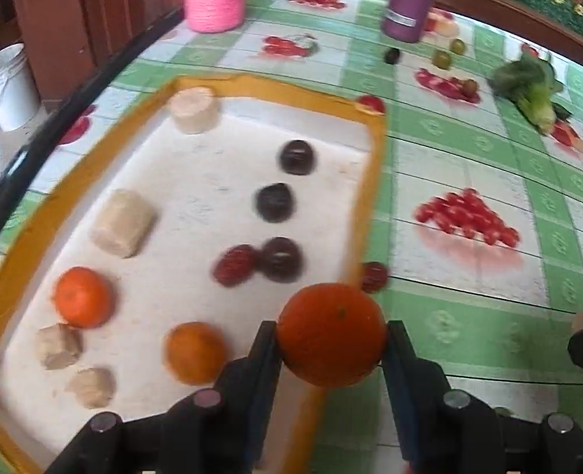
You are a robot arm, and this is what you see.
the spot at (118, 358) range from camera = 175 mm
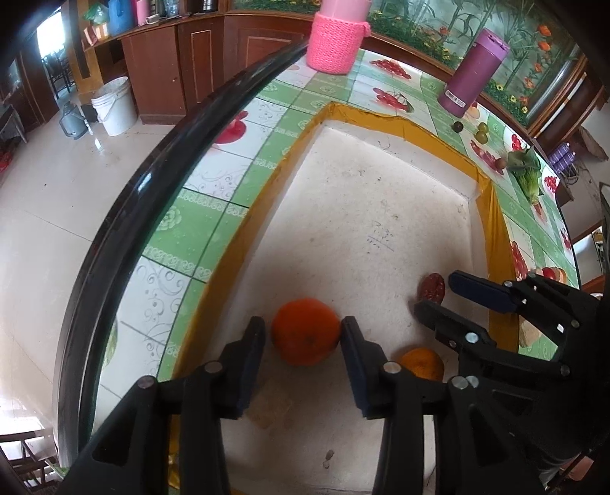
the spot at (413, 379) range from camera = 68 mm
